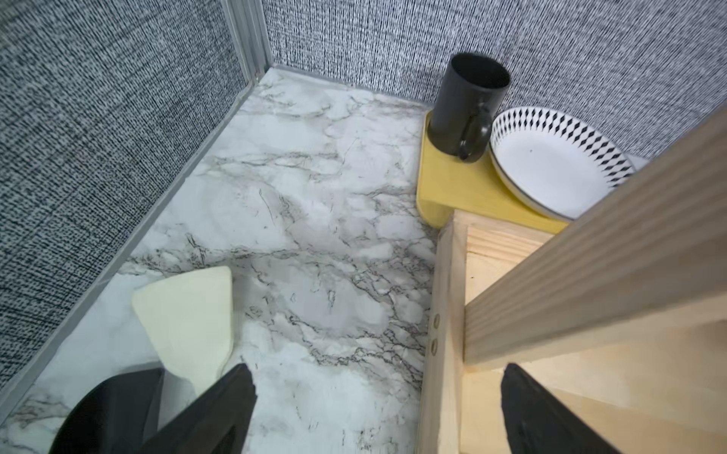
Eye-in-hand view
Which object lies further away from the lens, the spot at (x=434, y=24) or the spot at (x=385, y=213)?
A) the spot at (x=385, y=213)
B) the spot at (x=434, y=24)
B)
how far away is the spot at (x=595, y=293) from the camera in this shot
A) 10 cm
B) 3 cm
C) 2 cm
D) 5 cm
A)
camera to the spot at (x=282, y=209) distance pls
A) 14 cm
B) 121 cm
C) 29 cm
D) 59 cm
C)
